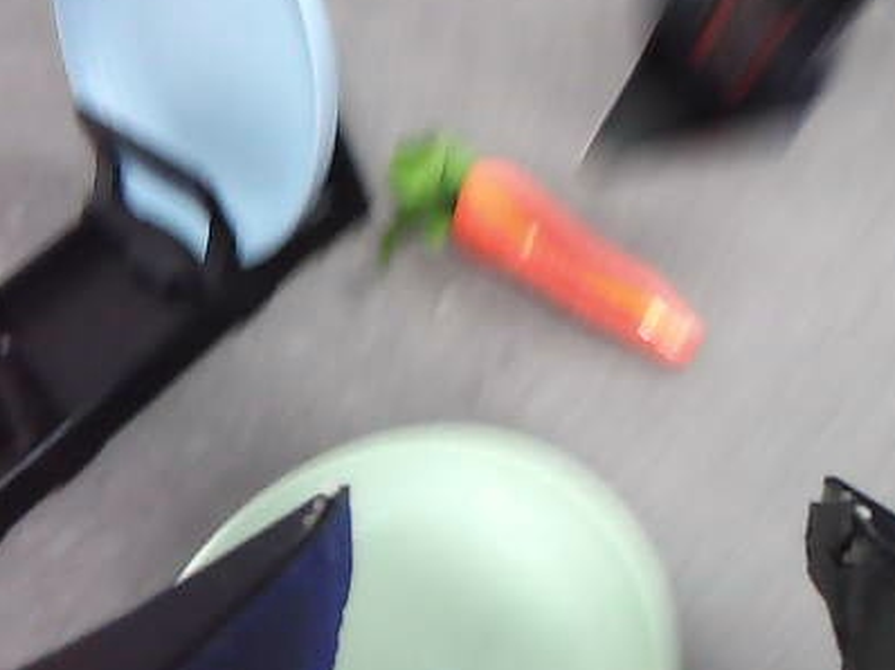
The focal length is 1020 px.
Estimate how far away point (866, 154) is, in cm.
52.6
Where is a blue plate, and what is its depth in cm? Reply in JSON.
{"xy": [196, 43], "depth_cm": 49.6}
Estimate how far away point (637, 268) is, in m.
0.50
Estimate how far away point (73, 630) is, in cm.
42.3
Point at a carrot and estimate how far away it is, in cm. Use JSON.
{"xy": [482, 205], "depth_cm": 48.6}
